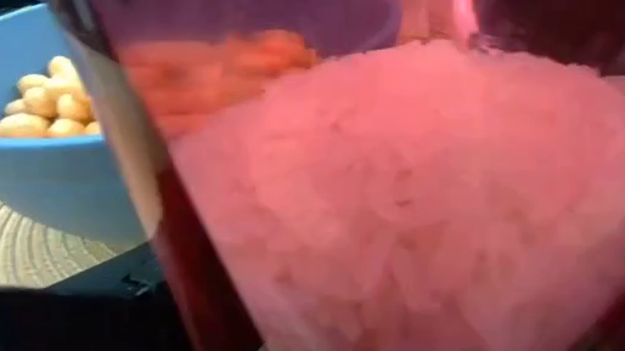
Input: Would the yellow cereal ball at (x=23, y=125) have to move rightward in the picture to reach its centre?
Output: yes
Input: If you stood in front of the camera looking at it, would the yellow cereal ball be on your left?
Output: no
